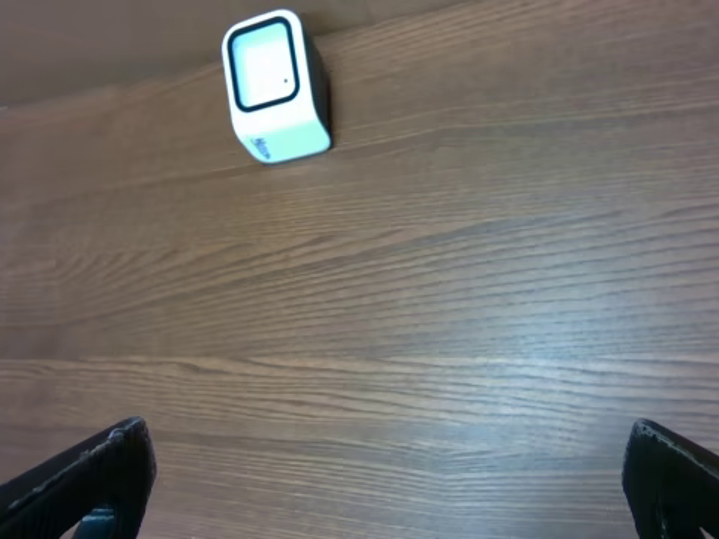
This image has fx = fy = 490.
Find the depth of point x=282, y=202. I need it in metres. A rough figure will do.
0.52
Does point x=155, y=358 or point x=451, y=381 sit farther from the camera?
point x=155, y=358
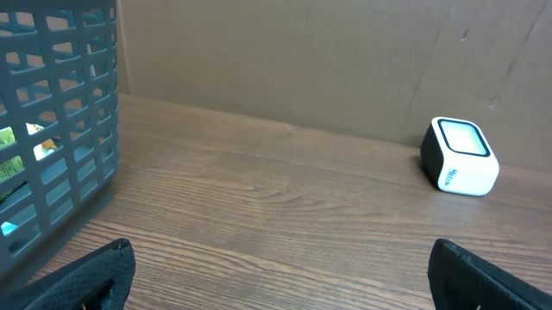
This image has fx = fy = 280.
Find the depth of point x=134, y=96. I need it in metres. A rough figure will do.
0.67
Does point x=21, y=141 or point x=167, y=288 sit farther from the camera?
point x=167, y=288
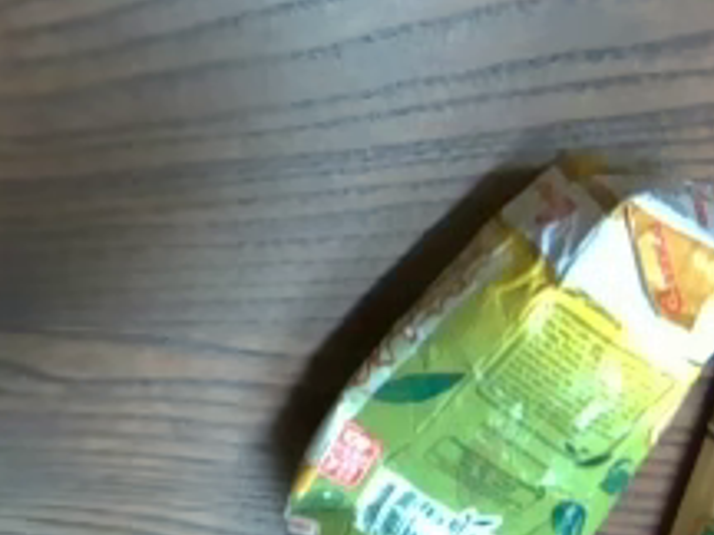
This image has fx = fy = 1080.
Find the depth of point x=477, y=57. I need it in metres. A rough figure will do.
0.28
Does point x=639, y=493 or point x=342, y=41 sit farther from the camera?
point x=639, y=493
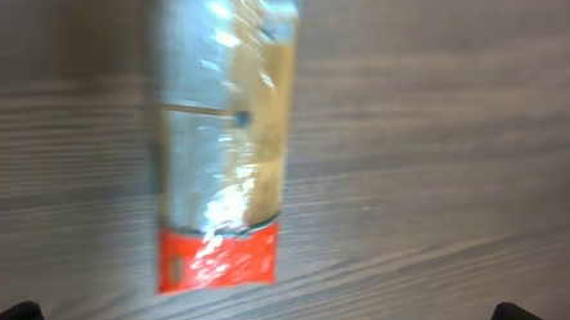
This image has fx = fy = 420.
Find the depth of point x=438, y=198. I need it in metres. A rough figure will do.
0.32
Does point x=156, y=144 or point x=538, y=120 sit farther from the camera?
point x=538, y=120
